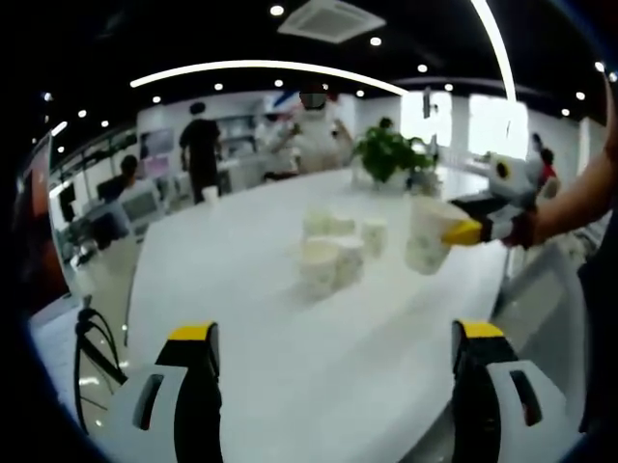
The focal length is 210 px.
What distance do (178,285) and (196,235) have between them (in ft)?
0.910

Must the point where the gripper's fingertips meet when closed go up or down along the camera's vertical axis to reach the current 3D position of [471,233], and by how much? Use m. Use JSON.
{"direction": "up", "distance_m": 0.053}

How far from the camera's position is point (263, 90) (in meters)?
4.676

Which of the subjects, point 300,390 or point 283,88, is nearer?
point 300,390

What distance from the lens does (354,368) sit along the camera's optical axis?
0.752ft

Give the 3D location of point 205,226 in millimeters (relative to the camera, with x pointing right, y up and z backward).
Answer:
(-462, 37, -678)

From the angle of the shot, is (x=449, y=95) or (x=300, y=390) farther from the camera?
(x=449, y=95)

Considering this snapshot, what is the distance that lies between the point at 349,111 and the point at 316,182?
661.2 centimetres

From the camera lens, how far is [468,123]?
386.5cm

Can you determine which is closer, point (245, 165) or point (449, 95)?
point (245, 165)

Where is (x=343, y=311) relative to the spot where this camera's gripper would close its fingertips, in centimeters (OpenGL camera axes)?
(2.8, -7.4, -20.2)

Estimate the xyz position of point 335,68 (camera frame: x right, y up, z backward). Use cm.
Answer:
(18.7, 413.5, -385.8)

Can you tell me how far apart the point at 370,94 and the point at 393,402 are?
7700 mm

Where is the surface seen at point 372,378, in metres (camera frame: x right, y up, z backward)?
(0.057, -0.182, -0.214)

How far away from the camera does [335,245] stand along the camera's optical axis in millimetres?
368

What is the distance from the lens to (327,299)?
0.353 meters

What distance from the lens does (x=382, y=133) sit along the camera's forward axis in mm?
823

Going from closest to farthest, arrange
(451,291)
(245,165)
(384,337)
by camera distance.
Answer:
(384,337) → (451,291) → (245,165)

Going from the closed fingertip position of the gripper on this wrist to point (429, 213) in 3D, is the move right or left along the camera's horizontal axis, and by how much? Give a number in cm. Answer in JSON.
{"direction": "right", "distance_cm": 11.3}

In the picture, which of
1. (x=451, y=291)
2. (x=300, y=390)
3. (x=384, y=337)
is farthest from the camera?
(x=451, y=291)

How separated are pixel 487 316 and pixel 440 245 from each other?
212 millimetres

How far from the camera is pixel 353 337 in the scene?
0.278m

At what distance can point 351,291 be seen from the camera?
367 mm

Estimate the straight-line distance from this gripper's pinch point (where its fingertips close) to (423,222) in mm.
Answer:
156

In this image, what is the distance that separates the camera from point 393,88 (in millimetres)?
4759

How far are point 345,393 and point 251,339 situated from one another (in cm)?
16.2

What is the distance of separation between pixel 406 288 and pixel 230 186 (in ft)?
9.739
